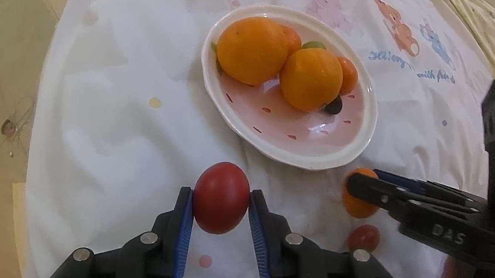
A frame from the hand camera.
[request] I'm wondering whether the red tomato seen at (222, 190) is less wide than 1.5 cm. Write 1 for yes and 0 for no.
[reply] 0
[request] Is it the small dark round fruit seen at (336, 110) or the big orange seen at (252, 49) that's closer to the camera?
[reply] The big orange
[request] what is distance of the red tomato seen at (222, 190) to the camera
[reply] 10.8 cm
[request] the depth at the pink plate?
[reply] 21.0 cm
